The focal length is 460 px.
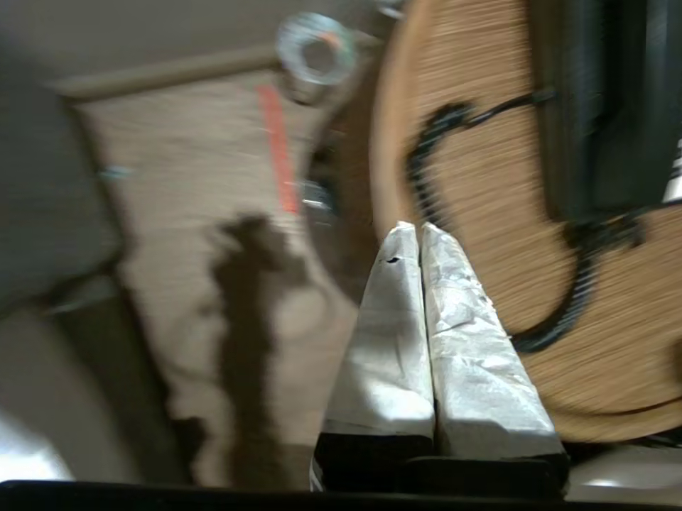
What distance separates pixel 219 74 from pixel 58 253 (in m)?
0.438

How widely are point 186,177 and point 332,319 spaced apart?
0.380 meters

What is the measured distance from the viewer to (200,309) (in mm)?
857

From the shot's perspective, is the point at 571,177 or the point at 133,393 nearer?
the point at 571,177

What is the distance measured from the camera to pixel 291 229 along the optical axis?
878 mm

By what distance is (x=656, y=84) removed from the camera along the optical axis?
22.5 centimetres

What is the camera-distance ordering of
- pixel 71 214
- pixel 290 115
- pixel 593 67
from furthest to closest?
pixel 290 115 > pixel 71 214 > pixel 593 67

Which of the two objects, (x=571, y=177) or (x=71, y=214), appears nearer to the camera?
(x=571, y=177)

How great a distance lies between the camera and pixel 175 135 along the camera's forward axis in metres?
0.826

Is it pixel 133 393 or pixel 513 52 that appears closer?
pixel 513 52

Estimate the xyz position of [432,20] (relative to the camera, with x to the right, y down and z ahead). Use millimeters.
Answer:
(59, -149, 287)

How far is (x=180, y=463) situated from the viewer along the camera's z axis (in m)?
0.870

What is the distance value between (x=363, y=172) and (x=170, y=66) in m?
0.550

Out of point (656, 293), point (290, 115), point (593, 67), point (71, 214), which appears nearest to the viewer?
point (593, 67)

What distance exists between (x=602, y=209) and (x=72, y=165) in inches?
24.42

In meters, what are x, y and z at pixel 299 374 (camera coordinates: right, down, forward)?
(-0.080, 0.238, 0.906)

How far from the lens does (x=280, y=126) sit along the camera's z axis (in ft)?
2.818

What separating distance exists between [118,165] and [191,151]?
0.401 ft

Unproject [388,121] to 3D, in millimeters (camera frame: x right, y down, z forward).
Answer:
(30, -82, 279)

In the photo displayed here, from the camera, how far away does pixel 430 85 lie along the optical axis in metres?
0.286

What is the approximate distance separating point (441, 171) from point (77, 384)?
0.451 meters

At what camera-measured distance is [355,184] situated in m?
0.316

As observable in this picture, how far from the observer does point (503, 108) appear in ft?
0.947
